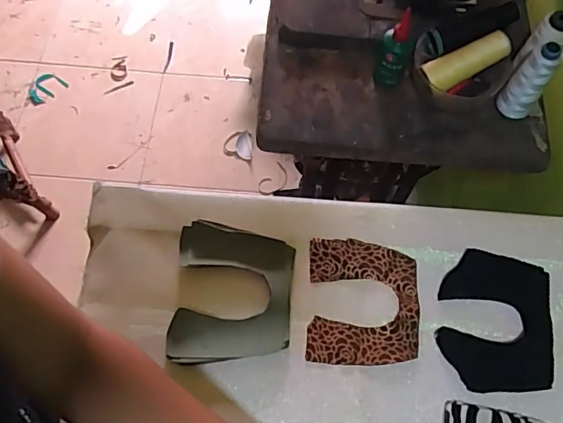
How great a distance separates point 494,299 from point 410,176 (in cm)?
59.7

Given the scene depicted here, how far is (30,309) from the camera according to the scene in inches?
12.23

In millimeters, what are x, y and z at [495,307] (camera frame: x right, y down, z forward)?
(241, 107, 569)

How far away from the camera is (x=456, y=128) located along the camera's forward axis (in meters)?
0.684

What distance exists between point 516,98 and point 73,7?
1646 millimetres

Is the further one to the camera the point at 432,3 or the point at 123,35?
the point at 123,35

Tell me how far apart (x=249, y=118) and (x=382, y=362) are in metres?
1.161

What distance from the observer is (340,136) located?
0.670 meters

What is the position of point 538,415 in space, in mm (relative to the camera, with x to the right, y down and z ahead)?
(267, 212, 525)

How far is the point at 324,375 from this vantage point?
537 millimetres

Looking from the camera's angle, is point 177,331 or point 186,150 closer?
point 177,331

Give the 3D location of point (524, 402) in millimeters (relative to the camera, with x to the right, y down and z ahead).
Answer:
(255, 200, 530)

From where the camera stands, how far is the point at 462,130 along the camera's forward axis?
0.685m

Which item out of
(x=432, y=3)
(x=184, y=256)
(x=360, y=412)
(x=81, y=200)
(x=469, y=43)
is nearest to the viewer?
(x=360, y=412)

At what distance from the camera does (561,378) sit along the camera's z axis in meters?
0.540

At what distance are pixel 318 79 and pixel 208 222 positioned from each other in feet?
0.896

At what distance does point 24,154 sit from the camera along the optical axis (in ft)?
4.997

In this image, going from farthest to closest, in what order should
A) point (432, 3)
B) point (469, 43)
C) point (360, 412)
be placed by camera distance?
point (432, 3), point (469, 43), point (360, 412)

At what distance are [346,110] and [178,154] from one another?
0.936 metres

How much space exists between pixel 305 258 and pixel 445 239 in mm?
166

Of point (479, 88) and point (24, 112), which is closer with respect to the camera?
point (479, 88)

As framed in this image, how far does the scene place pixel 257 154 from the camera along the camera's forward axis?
59.60 inches

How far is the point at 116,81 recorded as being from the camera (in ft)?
5.418
